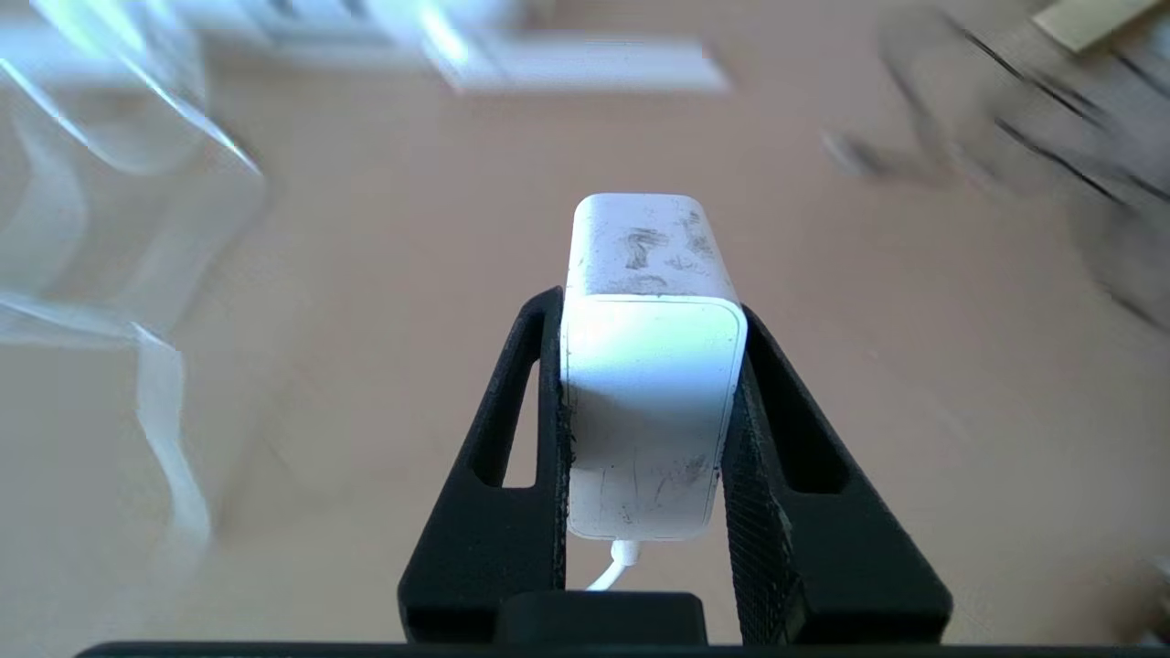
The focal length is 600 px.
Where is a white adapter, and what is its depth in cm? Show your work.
Position in the image: (652, 321)
Opposite edges: (561, 367), (739, 367)
Span in the image = 739 - 561 = 178 px
Actual span: about 3.0 cm
Depth = focal length * actual span / span in the image = 600 * 3.0 / 178 = 10.1 cm
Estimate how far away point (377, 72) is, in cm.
29.8
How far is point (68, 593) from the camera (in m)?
0.21
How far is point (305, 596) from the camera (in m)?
0.24
